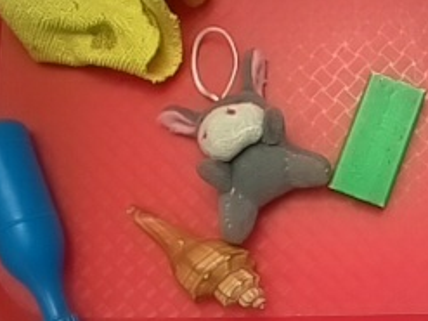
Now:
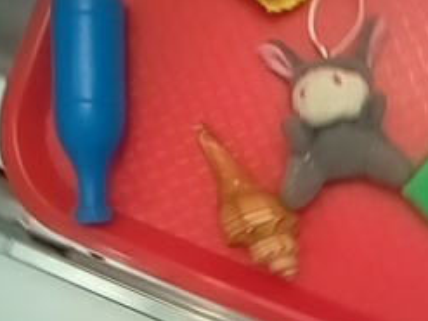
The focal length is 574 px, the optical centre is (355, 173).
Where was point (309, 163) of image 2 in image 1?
[237, 196]
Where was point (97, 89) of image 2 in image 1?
[25, 207]
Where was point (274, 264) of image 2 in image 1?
[242, 300]
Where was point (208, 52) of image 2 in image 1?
[117, 141]
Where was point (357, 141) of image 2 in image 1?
[271, 158]
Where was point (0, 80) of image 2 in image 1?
out of view
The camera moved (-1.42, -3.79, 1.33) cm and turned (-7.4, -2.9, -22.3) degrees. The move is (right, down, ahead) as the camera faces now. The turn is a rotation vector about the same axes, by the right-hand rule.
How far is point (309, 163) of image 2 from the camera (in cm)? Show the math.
Same point in image 1: (237, 196)
Lens distortion: small
With the camera's turn undone = (237, 196) rotated by (7.4, 2.9, 22.3) degrees = (280, 83)
Disparity in y = 83 - 163 = -80 px
Pixels from centre = 83 - 173 = -90 px
Depth = (focal length * move down - pixels from centre * move ahead) / disparity = (574 * (-3.79) - (-90) * 1.33) / (-80) = (-2175.46 - (-119.7)) / (-80) = -2055.76 / (-80) = 25.7 cm
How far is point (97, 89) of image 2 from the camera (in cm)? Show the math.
Same point in image 1: (25, 207)
Lens distortion: too large to triangulate
Depth by eye ~ 25.9 cm
